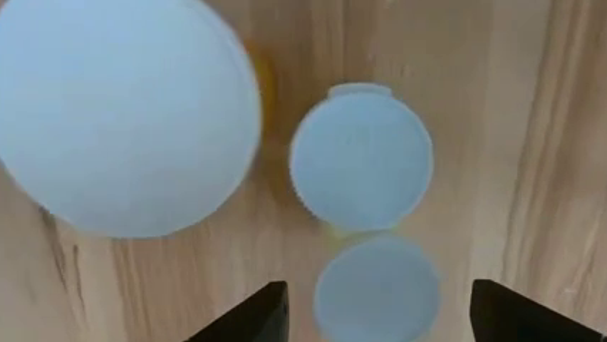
On a slide of this picture viewed from its printed side, which way from the large cap at column 117, row 90 is the small cap at column 378, row 285, left or right? Answer in JSON. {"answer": "right"}
To drag a selection box from the center of the large cap at column 117, row 90 to the center of the small cap at column 378, row 285 in top-origin pixel coordinates, would the y displacement be positive or negative? Answer in JSON. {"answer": "positive"}
If y coordinates were measured upward from the bottom edge of the photo, which of the small cap at column 378, row 285 or the large cap at column 117, row 90 would have the larger y? Answer in JSON. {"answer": "the large cap"}
If a robot used the large cap at column 117, row 90's position as its estimate of where the small cap at column 378, row 285 is, which way would that estimate be off in the image, left or right? Answer in JSON. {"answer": "left"}
